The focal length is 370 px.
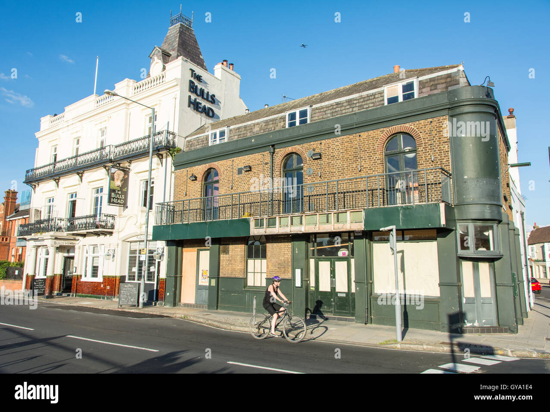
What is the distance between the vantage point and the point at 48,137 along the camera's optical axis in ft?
106

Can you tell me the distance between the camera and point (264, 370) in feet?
24.4

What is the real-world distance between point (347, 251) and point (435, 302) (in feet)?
12.0

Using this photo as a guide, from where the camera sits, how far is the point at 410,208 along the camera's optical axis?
487 inches

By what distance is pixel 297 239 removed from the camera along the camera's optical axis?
15.6 meters

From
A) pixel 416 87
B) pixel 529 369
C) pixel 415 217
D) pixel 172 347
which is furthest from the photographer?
pixel 416 87

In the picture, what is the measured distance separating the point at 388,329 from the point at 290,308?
434 cm

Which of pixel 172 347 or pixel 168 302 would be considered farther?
pixel 168 302

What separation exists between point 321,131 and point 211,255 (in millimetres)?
7970

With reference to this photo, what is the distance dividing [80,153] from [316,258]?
22479 mm

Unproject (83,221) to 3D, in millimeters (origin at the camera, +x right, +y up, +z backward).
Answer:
(-13473, -1111, -26336)

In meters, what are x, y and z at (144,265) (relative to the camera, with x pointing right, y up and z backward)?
(-7.00, -3.18, -20.02)

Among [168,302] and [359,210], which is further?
[168,302]

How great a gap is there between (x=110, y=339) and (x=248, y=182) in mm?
9397

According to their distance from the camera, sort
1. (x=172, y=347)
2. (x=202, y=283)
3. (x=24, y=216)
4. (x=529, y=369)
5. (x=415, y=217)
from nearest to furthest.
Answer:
(x=529, y=369) → (x=172, y=347) → (x=415, y=217) → (x=202, y=283) → (x=24, y=216)

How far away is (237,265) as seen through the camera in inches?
697

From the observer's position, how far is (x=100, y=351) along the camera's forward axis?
9069 millimetres

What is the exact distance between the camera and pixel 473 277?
12.4m

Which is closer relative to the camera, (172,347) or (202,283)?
(172,347)

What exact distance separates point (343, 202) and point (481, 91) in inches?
238

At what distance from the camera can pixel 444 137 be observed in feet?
42.9

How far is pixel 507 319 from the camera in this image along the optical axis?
11.9 metres

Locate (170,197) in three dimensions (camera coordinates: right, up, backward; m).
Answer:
(-5.96, 0.48, -21.35)
